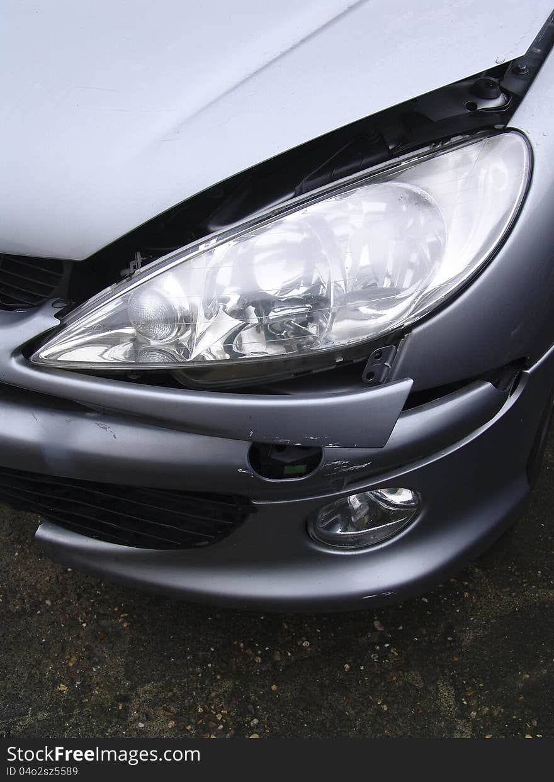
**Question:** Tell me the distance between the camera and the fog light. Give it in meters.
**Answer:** 1.39 meters

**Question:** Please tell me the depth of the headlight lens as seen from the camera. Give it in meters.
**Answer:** 1.22 meters

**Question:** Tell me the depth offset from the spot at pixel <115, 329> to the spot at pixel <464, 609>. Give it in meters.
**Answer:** 0.40 meters

